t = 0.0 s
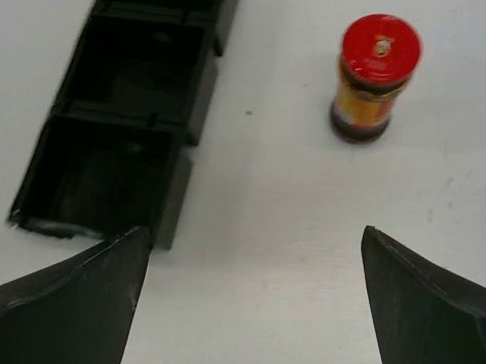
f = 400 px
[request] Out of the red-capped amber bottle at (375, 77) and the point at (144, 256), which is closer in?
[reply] the point at (144, 256)
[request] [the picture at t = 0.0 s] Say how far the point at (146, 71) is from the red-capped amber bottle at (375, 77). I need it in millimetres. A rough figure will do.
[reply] 292 millimetres
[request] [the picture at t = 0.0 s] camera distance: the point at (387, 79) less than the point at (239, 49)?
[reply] yes
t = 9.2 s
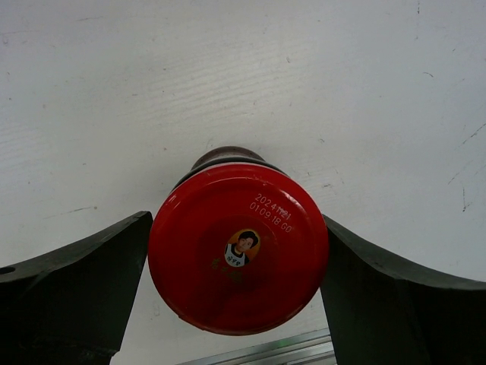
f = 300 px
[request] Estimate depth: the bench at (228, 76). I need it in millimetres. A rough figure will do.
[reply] 222 millimetres
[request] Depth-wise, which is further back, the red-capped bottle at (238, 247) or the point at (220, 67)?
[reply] the point at (220, 67)
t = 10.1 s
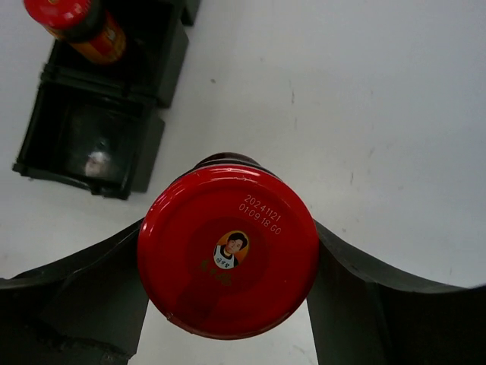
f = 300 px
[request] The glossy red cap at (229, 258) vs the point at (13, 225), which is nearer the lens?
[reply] the glossy red cap at (229, 258)
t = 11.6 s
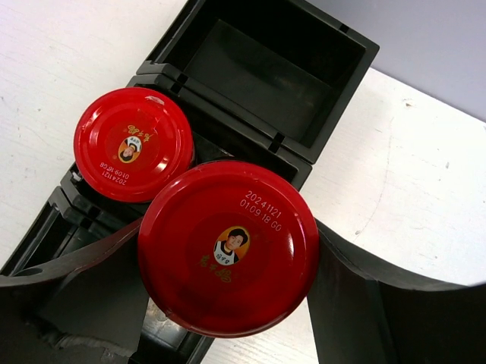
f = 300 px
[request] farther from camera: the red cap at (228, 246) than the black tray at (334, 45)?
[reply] no
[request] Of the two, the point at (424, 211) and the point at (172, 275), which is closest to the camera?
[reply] the point at (172, 275)
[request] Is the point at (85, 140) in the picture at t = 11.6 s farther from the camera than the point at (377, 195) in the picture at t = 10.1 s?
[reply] no
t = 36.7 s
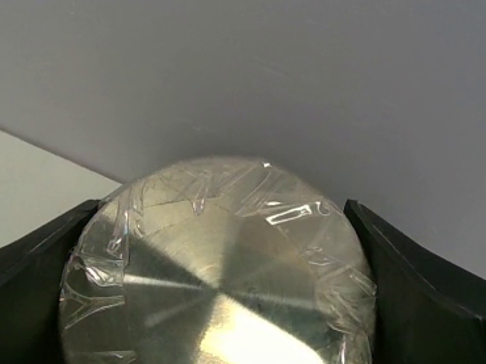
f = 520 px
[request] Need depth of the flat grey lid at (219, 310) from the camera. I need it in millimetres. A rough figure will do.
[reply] 102 millimetres
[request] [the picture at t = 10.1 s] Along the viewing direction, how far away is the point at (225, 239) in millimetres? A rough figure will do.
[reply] 109 millimetres
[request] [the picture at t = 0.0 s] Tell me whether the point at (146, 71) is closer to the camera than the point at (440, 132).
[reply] no
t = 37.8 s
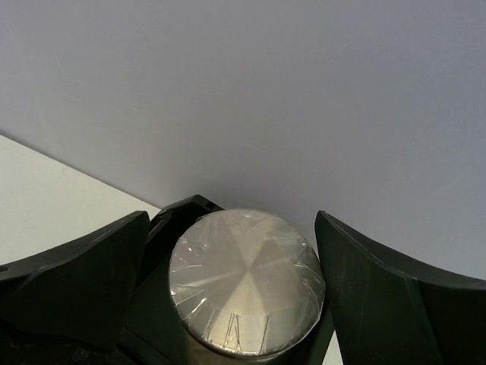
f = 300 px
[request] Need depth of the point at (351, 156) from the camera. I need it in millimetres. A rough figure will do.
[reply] 199 millimetres
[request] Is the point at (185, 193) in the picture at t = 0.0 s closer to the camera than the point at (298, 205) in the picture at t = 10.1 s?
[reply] no
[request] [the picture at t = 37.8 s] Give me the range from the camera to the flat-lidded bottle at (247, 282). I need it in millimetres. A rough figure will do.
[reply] 120 millimetres
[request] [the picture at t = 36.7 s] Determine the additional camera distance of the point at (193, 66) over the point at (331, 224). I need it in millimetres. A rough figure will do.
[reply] 127 millimetres
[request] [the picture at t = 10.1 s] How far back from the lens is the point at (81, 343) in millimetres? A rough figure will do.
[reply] 75 millimetres
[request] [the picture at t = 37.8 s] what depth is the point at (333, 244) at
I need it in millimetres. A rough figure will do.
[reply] 123 millimetres
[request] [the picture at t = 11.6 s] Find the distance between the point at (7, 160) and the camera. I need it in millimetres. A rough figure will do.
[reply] 289 millimetres
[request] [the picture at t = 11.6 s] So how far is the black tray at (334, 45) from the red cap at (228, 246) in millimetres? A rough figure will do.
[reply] 230 millimetres
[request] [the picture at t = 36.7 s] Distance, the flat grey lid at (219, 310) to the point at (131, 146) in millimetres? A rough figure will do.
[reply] 223 millimetres
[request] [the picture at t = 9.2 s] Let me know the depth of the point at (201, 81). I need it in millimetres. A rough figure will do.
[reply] 222 millimetres
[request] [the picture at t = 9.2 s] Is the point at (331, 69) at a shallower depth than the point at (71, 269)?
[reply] no
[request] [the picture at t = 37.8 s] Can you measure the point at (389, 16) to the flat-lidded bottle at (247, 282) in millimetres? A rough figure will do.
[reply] 141 millimetres
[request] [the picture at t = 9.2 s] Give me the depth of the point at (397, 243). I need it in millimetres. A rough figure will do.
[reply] 256 millimetres
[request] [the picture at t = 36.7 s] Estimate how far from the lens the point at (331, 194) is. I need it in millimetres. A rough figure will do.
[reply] 265 millimetres
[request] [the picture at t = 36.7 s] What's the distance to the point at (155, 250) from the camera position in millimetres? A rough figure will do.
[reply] 107 millimetres
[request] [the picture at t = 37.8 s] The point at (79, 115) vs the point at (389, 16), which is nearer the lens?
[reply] the point at (389, 16)
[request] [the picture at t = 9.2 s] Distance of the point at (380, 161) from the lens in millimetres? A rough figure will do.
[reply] 242 millimetres
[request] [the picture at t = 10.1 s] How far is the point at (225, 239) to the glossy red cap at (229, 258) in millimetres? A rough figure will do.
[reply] 7 millimetres
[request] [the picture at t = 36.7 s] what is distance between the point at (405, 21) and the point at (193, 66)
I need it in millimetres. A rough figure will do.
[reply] 102 millimetres
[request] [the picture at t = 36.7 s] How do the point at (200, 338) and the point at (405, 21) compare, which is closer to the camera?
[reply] the point at (200, 338)
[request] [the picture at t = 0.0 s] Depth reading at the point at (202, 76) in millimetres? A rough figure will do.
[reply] 402 millimetres
